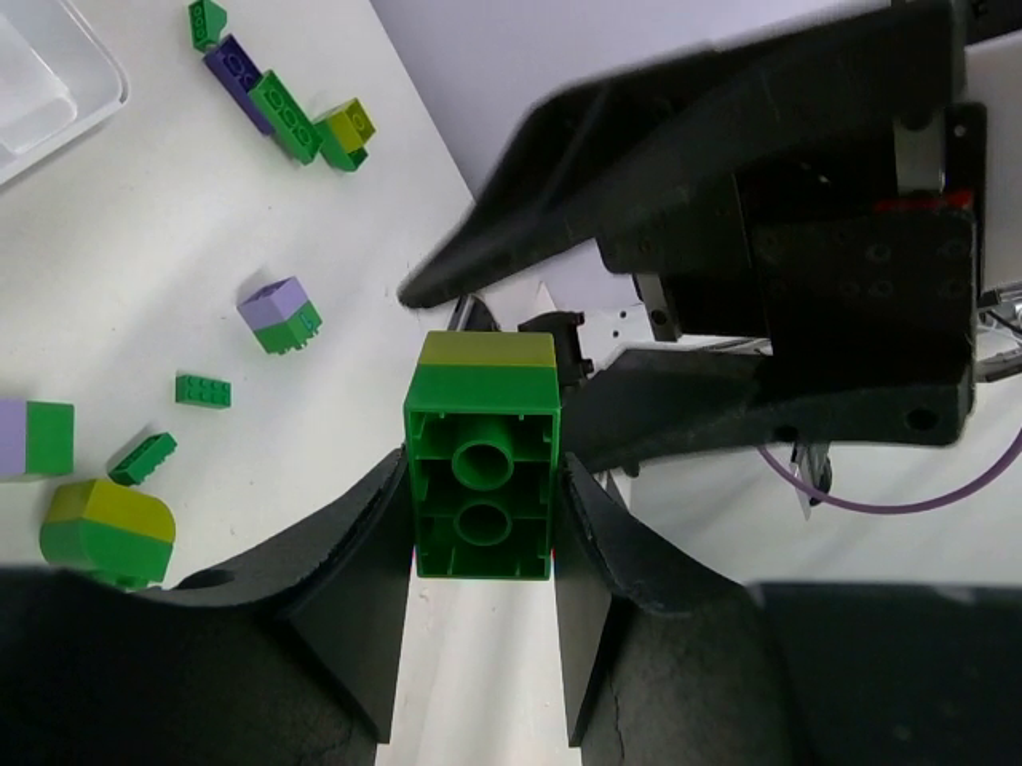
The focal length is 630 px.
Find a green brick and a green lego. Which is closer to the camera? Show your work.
Green brick: at (203, 391), depth ≈ 37.2 cm
Green lego: at (296, 131), depth ≈ 47.6 cm
Compare the depths: 37.2 < 47.6
Closer: green brick
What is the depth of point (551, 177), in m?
0.159
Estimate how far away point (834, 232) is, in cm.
15.2
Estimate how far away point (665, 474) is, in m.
1.336
